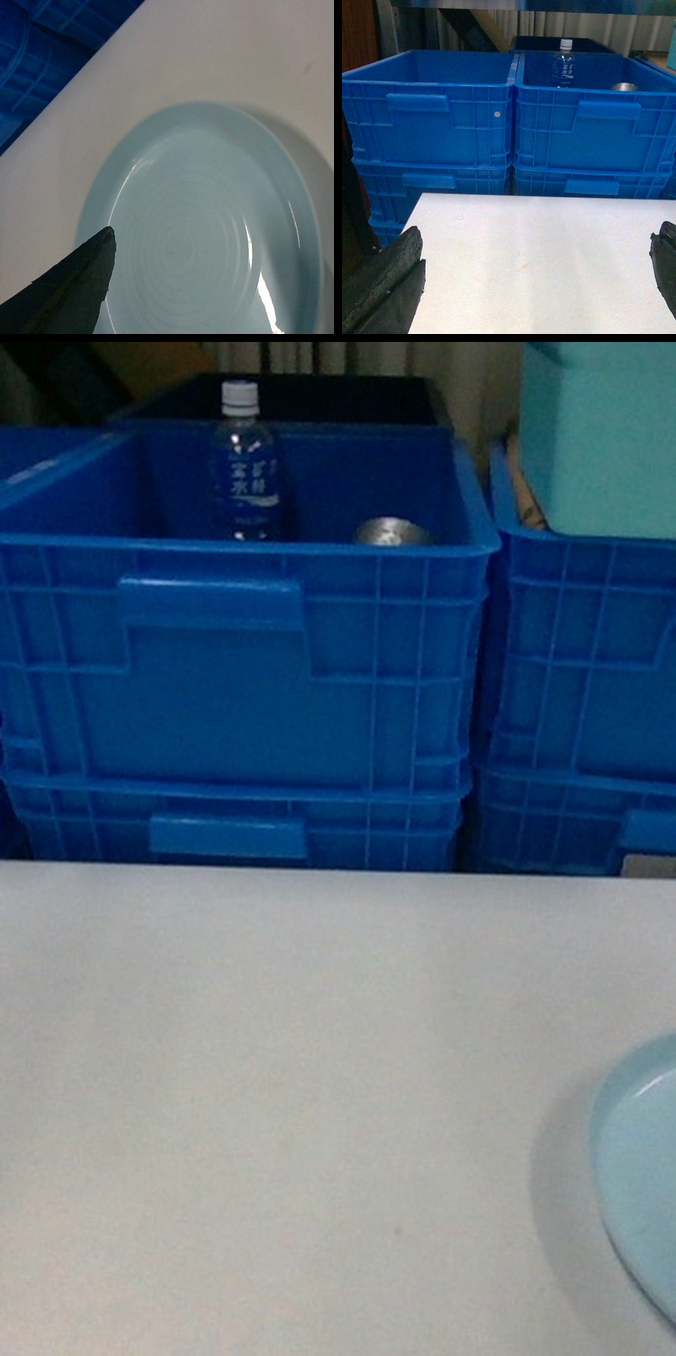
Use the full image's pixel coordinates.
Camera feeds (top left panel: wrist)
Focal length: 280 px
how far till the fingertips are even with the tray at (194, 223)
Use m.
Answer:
about 0.063 m
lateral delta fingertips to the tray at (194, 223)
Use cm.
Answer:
left by 1.7 cm
